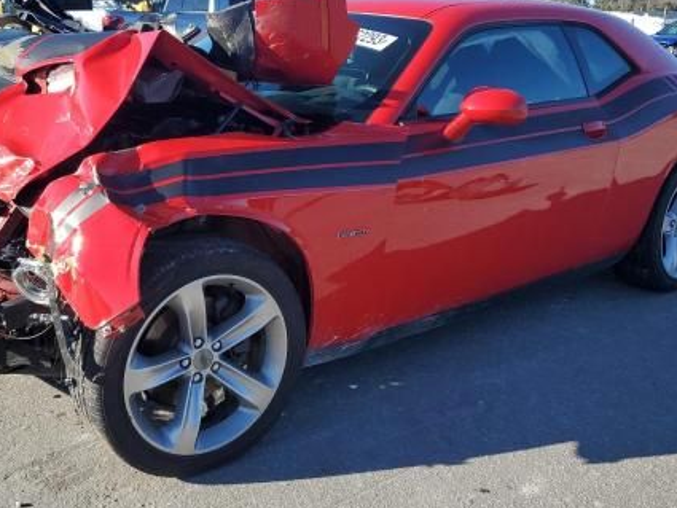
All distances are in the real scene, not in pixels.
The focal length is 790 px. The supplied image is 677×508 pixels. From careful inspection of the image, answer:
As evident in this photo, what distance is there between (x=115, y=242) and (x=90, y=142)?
521 millimetres

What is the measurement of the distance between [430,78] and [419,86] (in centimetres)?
8

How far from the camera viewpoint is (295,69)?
307 centimetres

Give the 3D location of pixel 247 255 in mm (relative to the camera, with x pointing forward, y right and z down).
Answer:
(2615, -304, 5)

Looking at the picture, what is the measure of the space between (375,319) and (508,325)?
120cm

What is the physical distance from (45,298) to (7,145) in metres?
0.66

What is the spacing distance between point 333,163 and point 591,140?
160 cm

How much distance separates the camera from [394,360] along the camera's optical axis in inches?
144

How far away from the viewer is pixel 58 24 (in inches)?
169

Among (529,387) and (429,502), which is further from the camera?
(529,387)

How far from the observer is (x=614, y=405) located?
3.43 m

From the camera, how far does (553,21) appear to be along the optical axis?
397 centimetres

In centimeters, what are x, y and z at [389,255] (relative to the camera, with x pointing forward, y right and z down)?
(308, 20, 0)

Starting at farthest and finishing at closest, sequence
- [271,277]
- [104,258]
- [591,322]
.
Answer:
1. [591,322]
2. [271,277]
3. [104,258]

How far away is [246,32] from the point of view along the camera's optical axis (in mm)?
3037

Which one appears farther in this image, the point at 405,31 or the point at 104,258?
the point at 405,31

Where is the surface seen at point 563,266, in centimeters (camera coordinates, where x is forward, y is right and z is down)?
(402, 111, 6)

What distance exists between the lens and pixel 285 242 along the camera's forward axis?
9.15ft

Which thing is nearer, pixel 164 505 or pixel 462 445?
pixel 164 505

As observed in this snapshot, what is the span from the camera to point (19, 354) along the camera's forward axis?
2.62 meters

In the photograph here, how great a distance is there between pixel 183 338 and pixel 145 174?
586 millimetres

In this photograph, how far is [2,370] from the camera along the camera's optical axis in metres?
2.65

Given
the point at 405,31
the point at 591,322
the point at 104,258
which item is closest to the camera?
the point at 104,258
